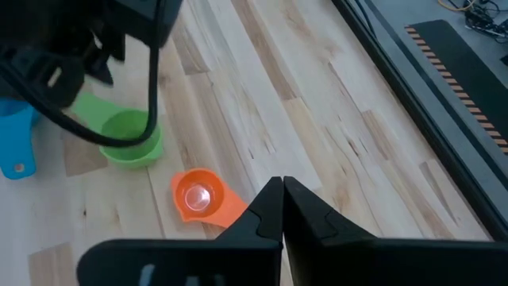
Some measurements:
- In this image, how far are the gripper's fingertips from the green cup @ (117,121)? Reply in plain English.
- Distance from the claw tips to the green cup @ (117,121) is estimated at 30.1 centimeters.
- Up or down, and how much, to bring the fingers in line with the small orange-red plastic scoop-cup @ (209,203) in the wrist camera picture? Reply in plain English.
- In the tool frame, the up-or-down offset from the tool line to the small orange-red plastic scoop-cup @ (209,203) is 12.5 centimeters down.
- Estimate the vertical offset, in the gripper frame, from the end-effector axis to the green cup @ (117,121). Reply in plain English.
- In the gripper frame, the vertical correction needed to align with the green cup @ (117,121) is 3.4 centimeters down.
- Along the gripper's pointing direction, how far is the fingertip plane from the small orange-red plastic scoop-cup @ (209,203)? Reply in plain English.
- Counting only the direction the gripper points, the small orange-red plastic scoop-cup @ (209,203) is ahead of the jaw tips by 17.6 centimeters.
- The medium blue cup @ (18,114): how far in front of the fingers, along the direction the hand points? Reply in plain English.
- The remaining forward travel before the fingers are even with the medium blue cup @ (18,114) is 19.1 centimeters.
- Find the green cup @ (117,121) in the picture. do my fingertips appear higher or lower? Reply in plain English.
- In the picture, the fingertips appear lower than the green cup @ (117,121).
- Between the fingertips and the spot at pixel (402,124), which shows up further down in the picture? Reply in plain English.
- The fingertips are further down in the picture.
